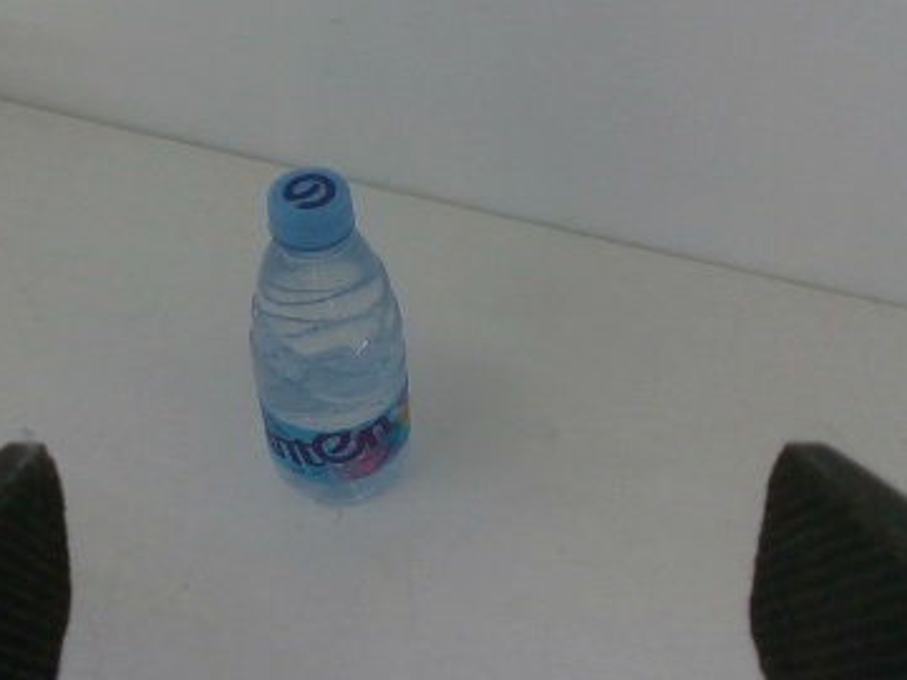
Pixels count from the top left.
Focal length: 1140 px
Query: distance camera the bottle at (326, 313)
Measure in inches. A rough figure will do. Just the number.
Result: 17
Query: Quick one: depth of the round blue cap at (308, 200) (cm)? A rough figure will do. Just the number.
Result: 41
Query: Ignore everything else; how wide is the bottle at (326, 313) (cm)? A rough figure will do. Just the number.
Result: 6
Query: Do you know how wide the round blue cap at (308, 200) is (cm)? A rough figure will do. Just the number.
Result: 3
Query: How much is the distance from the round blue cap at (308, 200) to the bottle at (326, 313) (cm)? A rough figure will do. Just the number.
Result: 5
